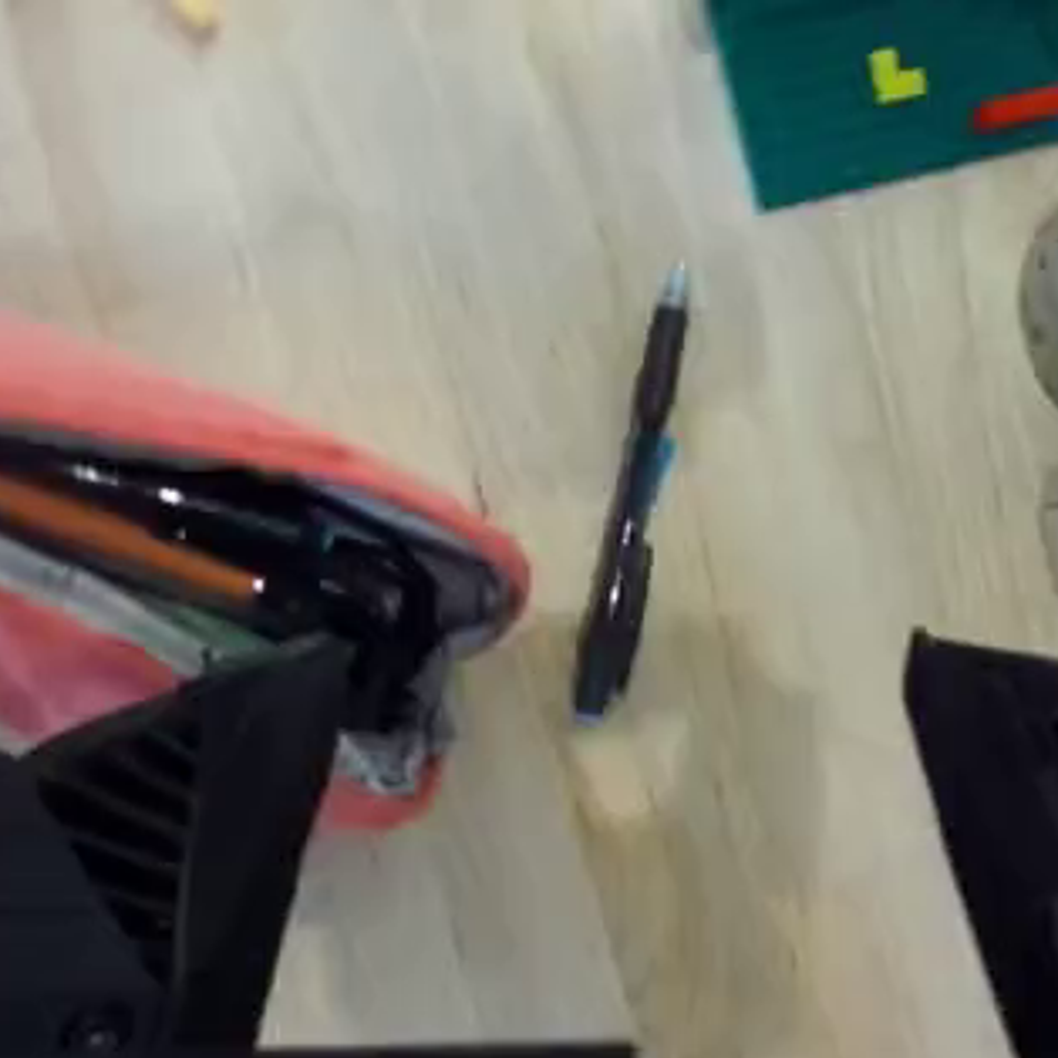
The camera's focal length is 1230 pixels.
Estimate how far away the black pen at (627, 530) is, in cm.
38.1
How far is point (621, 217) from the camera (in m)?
0.384
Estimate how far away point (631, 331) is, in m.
0.386
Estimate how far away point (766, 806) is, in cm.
40.0
